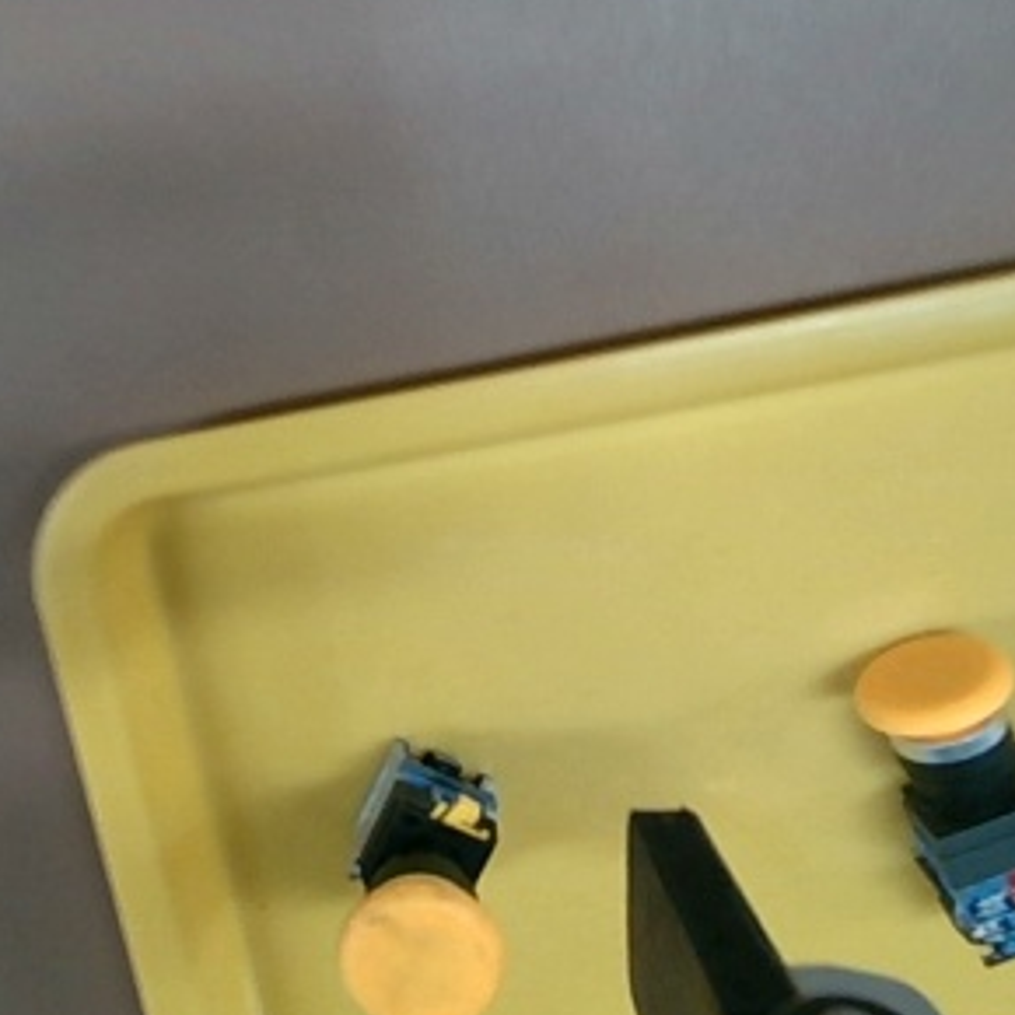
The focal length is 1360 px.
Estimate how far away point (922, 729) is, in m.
0.340
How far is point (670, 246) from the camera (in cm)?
35.0
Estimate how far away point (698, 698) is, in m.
0.373
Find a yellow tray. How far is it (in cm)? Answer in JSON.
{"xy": [603, 575], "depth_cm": 36.8}
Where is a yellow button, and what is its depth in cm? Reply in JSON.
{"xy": [425, 950], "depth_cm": 30.9}
